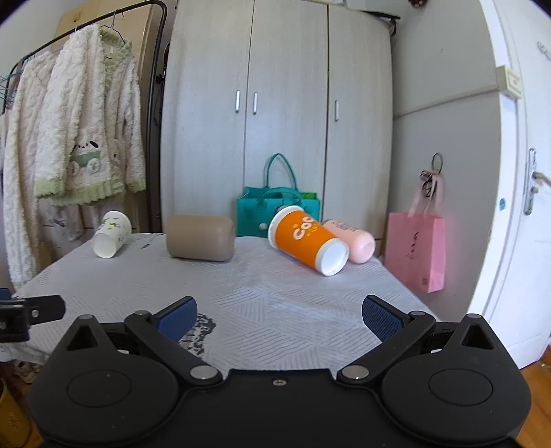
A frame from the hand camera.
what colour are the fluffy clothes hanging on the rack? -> cream / off-white
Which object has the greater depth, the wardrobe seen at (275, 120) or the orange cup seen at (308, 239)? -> the wardrobe
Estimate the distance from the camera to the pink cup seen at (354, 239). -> 43.5 centimetres
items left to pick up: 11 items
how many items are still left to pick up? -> there are 11 items left to pick up.
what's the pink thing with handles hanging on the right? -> a bag
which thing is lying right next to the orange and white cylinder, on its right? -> a pink rounded cylinder is lying next to it.
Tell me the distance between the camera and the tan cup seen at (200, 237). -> 39.5 centimetres
